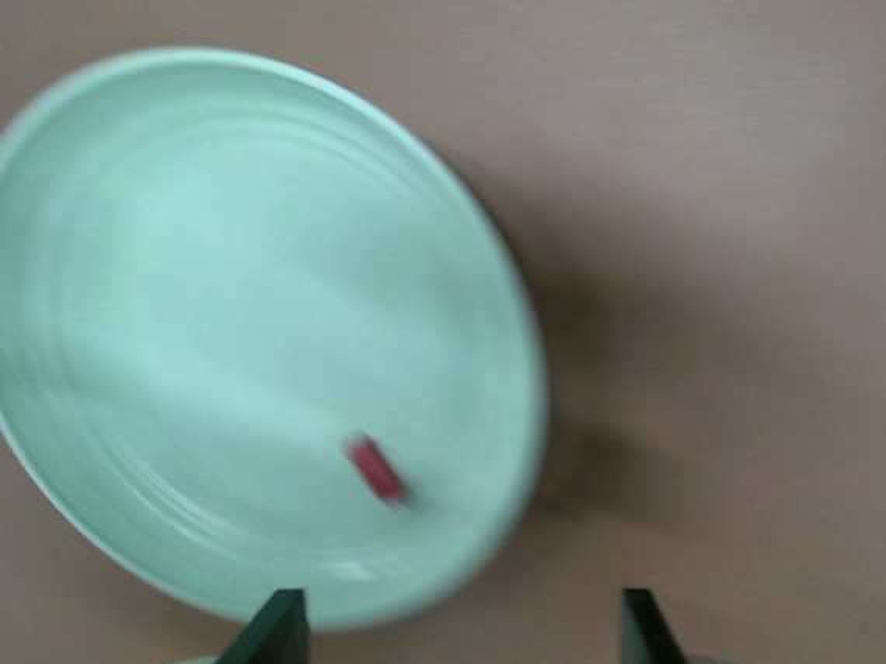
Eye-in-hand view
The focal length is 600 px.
[request] image from the wrist: is it up or down to get on the green plate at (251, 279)
[reply] Up.
[request] If I wanted my jaws lined up with the green plate, how far would I slide sideways in centimetres?
[reply] Left: 7.8 cm.
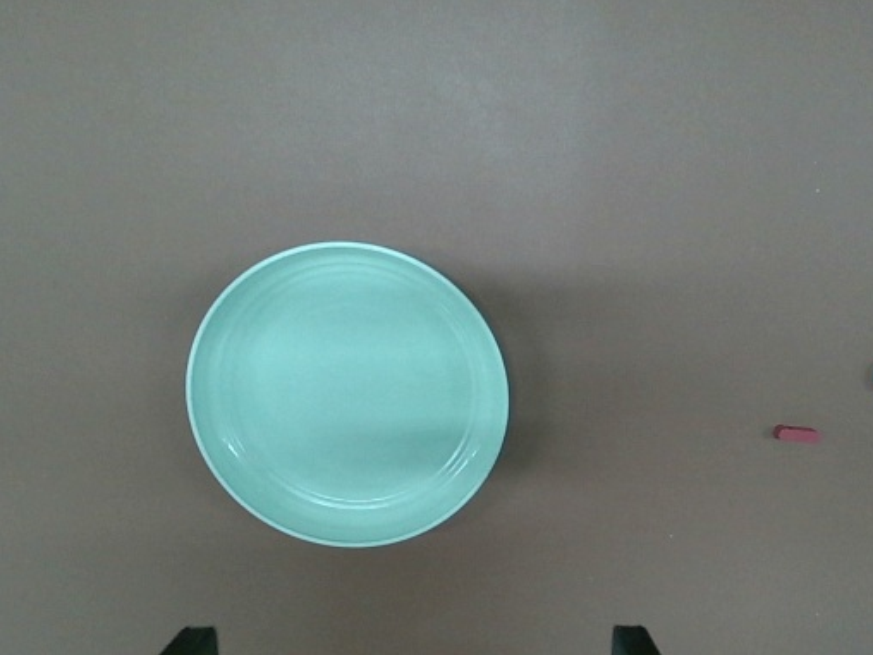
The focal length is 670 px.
[request] image from the wrist: is it up or down to get on the green plate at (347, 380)
[reply] Up.
[request] If I wanted my jaws lined up with the green plate, how far would I slide sideways in centimetres?
[reply] Left: 6.2 cm.
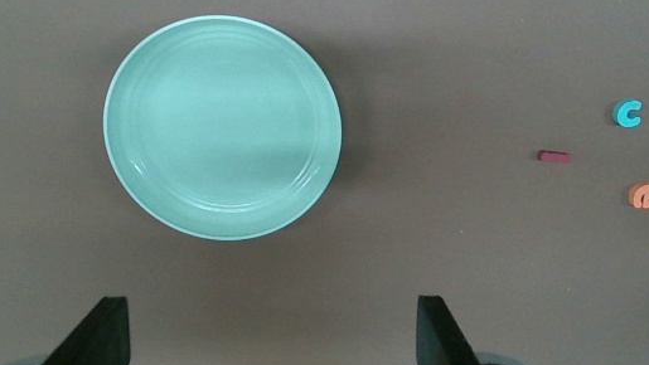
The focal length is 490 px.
[request] image from the wrist: is it up or down to get on the green plate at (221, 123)
[reply] Up.
[request] If I wanted my jaws lined up with the green plate, how far would I slide sideways in centimetres?
[reply] Left: 6.4 cm.
